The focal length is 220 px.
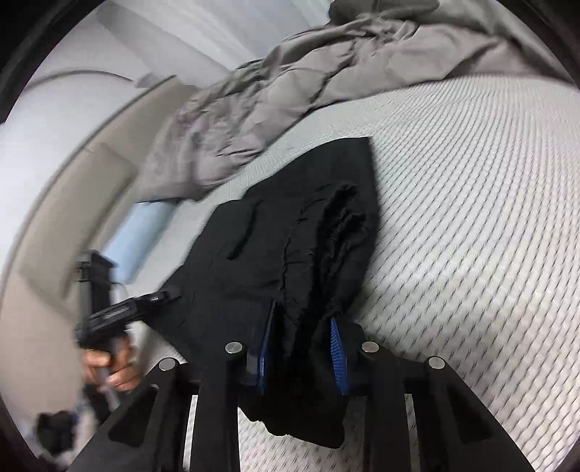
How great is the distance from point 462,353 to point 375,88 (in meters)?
0.47

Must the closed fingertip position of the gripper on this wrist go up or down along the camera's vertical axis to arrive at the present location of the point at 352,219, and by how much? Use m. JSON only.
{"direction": "up", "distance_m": 0.058}

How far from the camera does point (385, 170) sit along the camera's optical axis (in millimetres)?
216

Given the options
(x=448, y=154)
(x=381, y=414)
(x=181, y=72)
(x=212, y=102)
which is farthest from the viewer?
(x=181, y=72)

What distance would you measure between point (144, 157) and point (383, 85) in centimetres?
135.8

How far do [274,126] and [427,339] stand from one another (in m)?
0.54

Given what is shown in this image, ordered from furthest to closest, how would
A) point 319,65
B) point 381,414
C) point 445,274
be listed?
point 319,65, point 445,274, point 381,414

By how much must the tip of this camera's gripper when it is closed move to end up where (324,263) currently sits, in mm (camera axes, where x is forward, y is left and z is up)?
(25, -20, 26)

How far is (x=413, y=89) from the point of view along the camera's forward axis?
28.4cm

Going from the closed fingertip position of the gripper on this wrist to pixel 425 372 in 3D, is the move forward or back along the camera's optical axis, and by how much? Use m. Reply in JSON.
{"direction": "back", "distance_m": 0.068}

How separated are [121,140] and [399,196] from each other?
4.998ft

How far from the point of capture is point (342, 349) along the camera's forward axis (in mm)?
80

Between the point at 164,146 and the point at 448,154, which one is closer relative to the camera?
the point at 448,154

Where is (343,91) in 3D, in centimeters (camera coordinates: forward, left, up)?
(39.7, -10.9, 34.7)

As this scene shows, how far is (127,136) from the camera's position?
97.2 centimetres

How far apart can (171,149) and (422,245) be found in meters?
0.87

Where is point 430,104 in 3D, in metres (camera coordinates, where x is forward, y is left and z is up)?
(0.236, -0.205, 0.216)

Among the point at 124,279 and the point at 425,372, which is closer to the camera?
the point at 425,372

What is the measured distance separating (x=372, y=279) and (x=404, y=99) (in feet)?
1.07

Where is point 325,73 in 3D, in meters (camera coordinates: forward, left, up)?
(0.401, -0.072, 0.408)

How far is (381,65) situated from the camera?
31.4 centimetres

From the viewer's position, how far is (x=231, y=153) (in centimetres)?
53.1

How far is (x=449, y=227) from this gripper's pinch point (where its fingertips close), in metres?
0.13

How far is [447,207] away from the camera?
149 millimetres

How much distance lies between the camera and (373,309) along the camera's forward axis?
0.15m

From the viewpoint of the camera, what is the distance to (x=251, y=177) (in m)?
0.47

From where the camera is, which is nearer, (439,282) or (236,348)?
(236,348)
